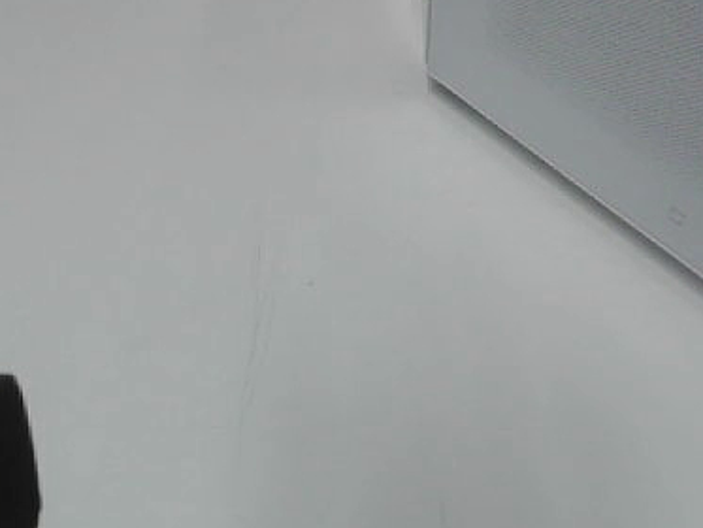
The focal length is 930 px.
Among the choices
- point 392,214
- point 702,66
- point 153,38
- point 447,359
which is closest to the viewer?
point 702,66

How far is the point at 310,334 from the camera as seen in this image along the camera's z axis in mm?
412

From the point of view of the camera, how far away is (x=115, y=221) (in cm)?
45.9

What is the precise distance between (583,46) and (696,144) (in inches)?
2.64

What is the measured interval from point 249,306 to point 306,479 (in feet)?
0.290

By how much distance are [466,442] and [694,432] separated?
0.303 feet

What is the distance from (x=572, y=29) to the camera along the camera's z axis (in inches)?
15.79

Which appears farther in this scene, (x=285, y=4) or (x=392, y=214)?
(x=285, y=4)

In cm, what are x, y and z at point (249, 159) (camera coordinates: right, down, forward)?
(-5.2, -5.4, 48.2)

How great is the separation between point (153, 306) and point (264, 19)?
21.1 centimetres

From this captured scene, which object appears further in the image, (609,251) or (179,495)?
(609,251)

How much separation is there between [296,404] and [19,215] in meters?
0.176

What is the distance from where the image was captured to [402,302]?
421 mm

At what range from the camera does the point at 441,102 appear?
503 mm

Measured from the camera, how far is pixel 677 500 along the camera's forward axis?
35.7 cm

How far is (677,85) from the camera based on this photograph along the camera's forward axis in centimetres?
36.4

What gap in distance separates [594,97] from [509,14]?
0.060 meters

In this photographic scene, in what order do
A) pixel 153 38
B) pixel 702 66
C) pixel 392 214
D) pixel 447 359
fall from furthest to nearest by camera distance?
pixel 153 38
pixel 392 214
pixel 447 359
pixel 702 66

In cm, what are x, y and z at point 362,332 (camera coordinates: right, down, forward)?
(0.5, 3.0, 41.2)

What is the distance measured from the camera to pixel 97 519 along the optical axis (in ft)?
1.198

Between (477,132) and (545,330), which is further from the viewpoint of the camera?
(477,132)

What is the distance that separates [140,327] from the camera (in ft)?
1.377

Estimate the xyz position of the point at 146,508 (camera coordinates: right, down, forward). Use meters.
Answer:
(-0.077, 0.092, 0.367)
